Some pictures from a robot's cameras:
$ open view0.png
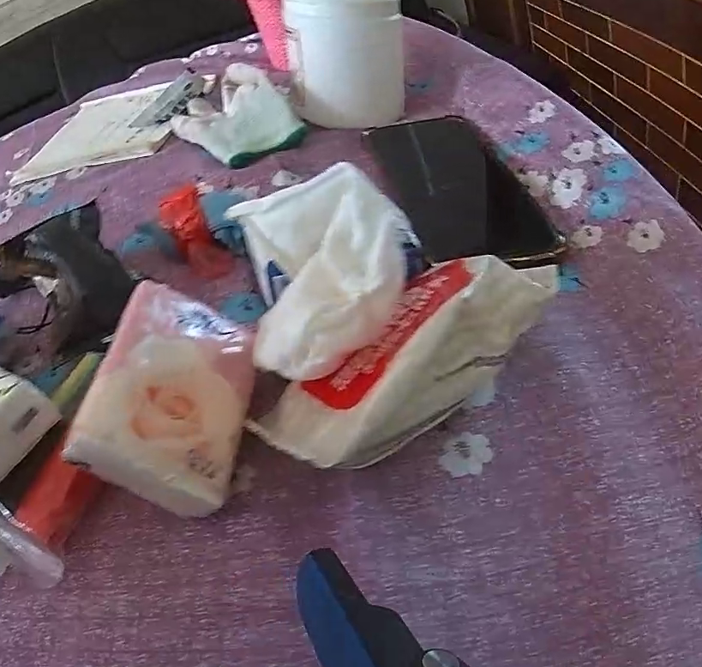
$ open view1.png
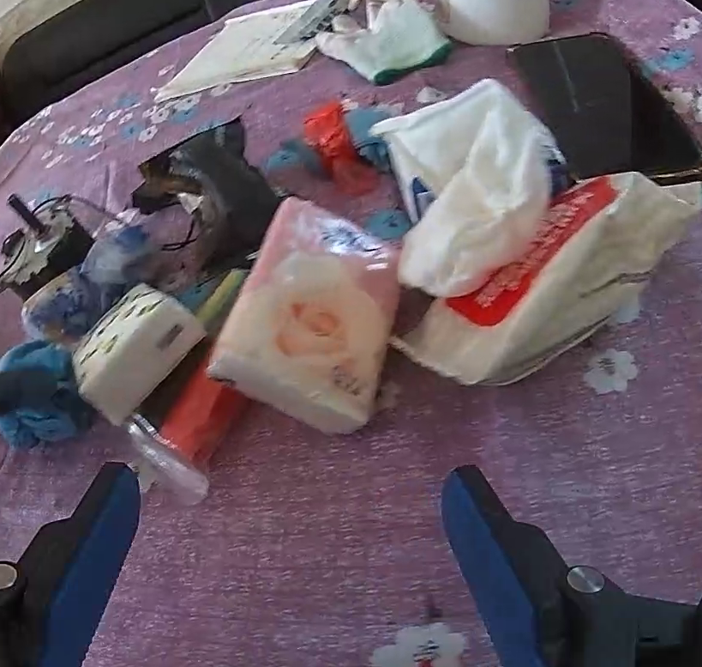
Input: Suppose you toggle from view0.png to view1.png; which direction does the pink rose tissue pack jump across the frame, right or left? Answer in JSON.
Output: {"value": "right"}
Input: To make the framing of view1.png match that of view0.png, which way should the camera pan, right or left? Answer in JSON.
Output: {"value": "right"}
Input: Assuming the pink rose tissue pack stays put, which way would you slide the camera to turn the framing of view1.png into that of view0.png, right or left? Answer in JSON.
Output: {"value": "right"}
